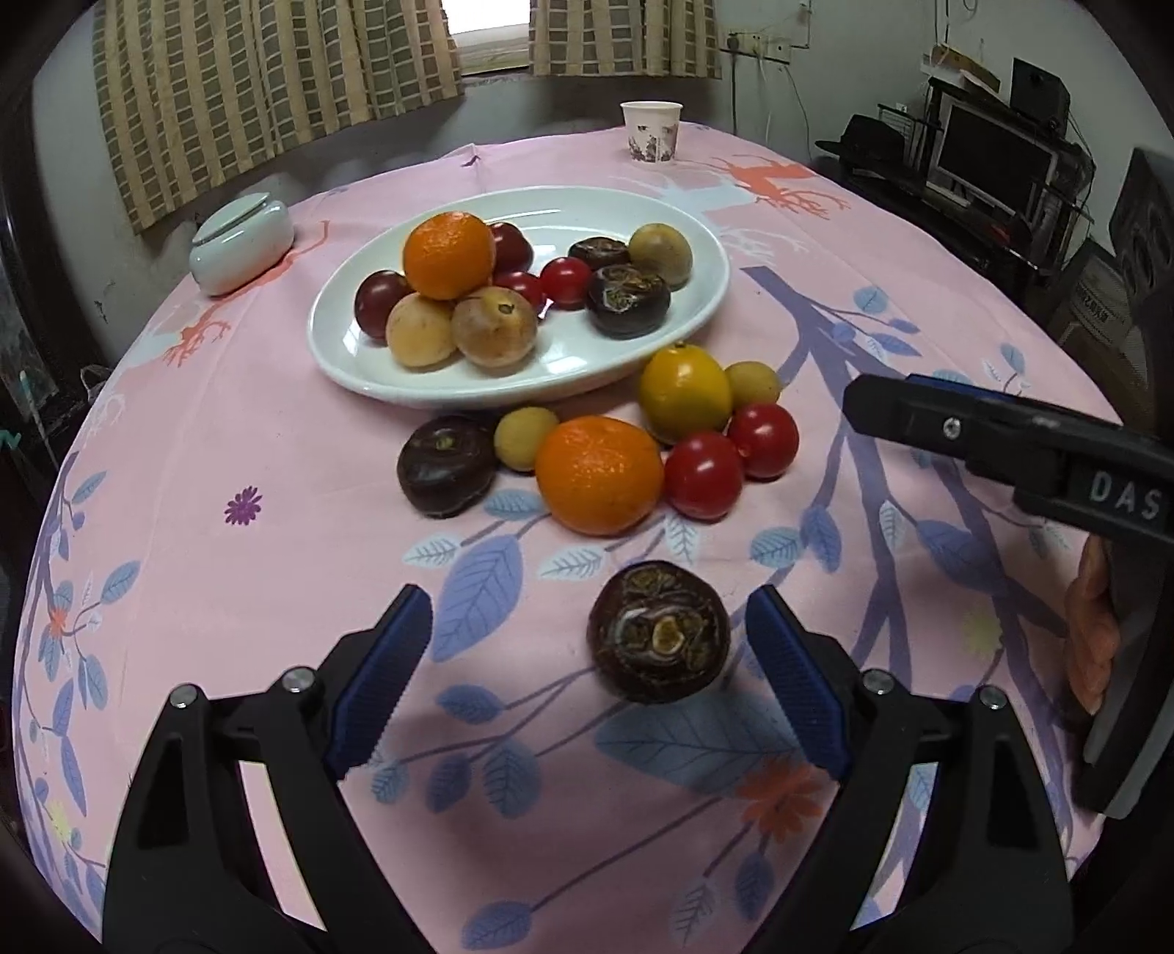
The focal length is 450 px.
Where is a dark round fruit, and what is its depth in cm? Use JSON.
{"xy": [658, 624], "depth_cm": 12.2}
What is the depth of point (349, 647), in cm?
8.2
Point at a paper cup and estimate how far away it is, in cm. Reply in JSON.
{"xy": [654, 124], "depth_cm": 40.3}
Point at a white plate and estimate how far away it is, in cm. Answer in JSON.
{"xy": [536, 210], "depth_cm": 32.0}
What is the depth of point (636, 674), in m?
0.116
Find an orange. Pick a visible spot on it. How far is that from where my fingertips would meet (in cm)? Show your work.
Where the fingertips would meet: pixel (585, 583), depth: about 13.1 cm
Orange: pixel (596, 468), depth: about 14.6 cm
Forward = object depth - fingertip depth = 14.6 - 13.1 = 1.5 cm
Right of the fingertips: about 0.4 cm
Down from the fingertips: about -3.4 cm
Total distance = sqrt(forward^2 + right^2 + down^2) = sqrt(1.5^2 + 0.4^2 + (-3.4)^2) = 3.7 cm
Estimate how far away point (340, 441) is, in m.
0.204
